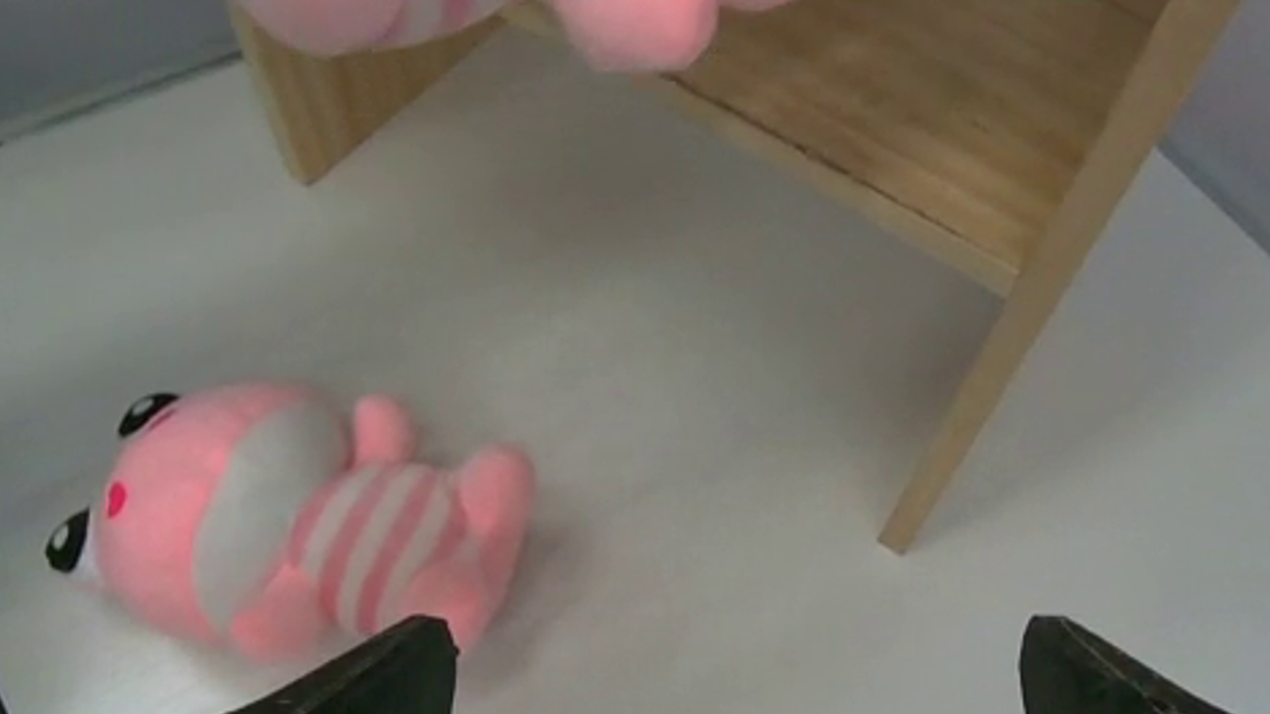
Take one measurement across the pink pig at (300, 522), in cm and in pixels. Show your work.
Physical span ≈ 16.3 cm
Endpoints: (116, 468), (509, 583)
Span in pixels = √((509 − 116)² + (583 − 468)²) = 409 px
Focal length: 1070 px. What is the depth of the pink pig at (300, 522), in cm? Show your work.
Distance from the camera = focal length × physical span ÷ span in pixels = 1070 × 16.3 ÷ 409 = 42.6 cm
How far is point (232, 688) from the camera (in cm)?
46.1
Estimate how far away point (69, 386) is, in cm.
51.9
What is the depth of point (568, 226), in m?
0.601
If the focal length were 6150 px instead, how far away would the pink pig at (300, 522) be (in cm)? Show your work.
Distance from the camera = focal length × physical span ÷ span in pixels = 6150 × 16.3 ÷ 409 = 245.1 cm
